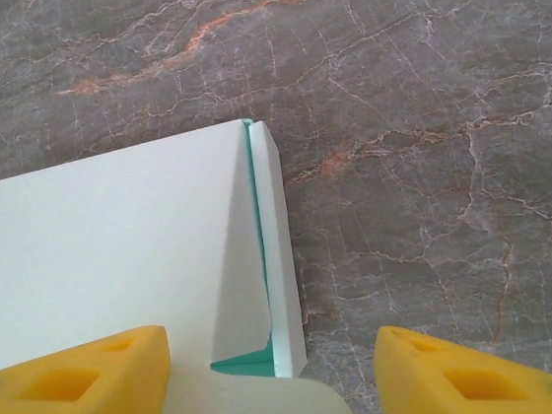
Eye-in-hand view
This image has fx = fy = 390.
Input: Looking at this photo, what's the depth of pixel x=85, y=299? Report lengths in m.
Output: It's about 0.121 metres away.
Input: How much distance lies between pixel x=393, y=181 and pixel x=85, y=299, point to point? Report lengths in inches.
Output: I'd say 5.3 inches.
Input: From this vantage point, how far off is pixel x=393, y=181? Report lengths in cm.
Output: About 17.9 centimetres.
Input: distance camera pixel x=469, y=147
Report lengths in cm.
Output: Pixel x=469, y=147 sits about 17.3 centimetres away.
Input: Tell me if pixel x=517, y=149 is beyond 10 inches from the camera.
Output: No
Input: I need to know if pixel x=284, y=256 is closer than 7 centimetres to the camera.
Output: No
